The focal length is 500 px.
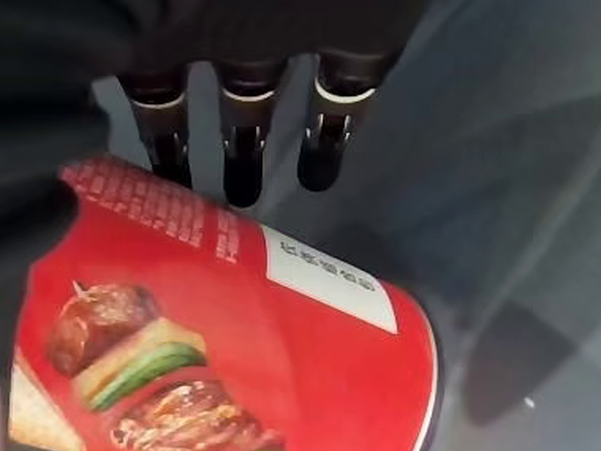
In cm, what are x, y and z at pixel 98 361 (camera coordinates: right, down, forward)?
(-3.7, 2.5, 8.7)

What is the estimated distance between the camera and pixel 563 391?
10.1cm

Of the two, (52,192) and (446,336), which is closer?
(52,192)

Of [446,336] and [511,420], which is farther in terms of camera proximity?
[446,336]

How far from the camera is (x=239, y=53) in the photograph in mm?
79

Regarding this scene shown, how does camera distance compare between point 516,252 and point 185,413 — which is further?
point 516,252

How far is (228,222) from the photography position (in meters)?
0.115

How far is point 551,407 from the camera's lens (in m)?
0.102

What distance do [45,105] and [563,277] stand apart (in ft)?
0.341

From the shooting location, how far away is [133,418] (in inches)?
3.56

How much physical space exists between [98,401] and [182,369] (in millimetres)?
17

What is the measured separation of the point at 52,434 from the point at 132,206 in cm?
4.9

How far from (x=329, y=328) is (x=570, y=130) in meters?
0.072

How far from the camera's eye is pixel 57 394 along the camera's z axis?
85 mm

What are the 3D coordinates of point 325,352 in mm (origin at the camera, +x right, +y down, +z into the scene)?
(5, 28, 109)

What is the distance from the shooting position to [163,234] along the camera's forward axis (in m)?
0.100

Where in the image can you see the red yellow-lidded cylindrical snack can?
(231, 352)

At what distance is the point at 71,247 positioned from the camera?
0.089 meters
